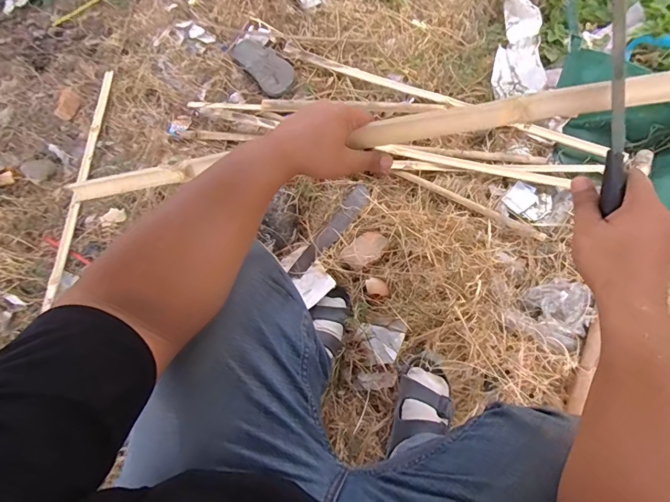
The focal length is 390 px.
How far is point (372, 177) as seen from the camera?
3.101 feet

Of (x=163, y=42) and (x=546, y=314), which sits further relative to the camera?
(x=163, y=42)

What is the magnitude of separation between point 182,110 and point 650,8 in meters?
1.32

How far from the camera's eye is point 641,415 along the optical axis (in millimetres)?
266

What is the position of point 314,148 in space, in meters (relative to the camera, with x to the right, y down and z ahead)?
(-0.021, -0.109, 0.414)

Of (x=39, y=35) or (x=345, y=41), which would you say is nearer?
(x=345, y=41)

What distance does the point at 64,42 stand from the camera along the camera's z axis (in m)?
1.25

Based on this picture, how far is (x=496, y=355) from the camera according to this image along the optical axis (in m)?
0.73

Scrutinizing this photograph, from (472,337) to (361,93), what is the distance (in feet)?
2.33

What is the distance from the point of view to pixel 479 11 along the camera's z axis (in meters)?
1.09

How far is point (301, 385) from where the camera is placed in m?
0.45

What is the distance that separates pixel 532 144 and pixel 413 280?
0.47 meters

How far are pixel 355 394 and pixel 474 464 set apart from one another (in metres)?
0.40

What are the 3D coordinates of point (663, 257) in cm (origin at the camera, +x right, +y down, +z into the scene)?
(27.0, 0.5, 29.8)

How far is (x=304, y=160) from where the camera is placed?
1.353ft

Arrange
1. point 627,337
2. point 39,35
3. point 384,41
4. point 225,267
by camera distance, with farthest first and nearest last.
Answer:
point 39,35
point 384,41
point 225,267
point 627,337

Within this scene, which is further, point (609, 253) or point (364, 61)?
point (364, 61)

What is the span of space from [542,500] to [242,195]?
0.39 meters

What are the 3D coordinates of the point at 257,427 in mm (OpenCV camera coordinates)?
(-79, 185, 413)

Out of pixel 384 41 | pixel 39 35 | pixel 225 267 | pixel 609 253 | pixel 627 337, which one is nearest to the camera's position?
pixel 627 337

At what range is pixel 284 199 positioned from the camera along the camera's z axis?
2.852 ft

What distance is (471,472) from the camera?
1.241 ft

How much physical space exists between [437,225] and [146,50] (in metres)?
1.01
